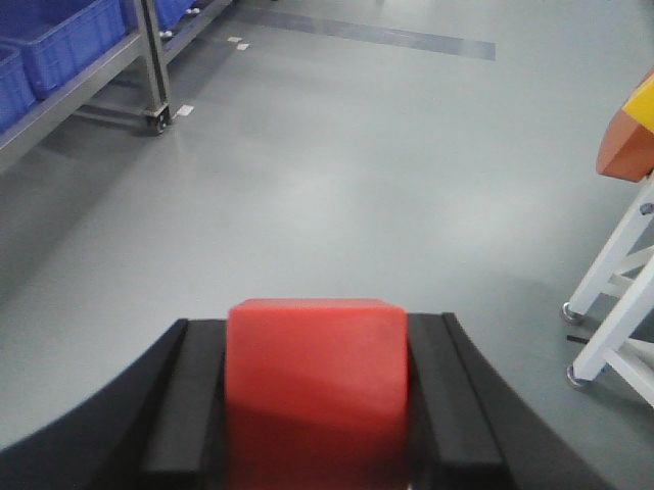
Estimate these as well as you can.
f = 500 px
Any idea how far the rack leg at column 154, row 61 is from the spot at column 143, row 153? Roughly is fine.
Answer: 0.3 m
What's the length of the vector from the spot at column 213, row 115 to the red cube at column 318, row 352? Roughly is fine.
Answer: 2.0 m
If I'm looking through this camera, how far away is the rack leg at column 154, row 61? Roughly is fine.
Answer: 1.7 m
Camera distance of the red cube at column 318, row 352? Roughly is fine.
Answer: 0.1 m
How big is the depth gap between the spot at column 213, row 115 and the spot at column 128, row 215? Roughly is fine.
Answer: 0.4 m
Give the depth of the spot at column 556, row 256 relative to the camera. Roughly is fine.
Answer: 1.5 m
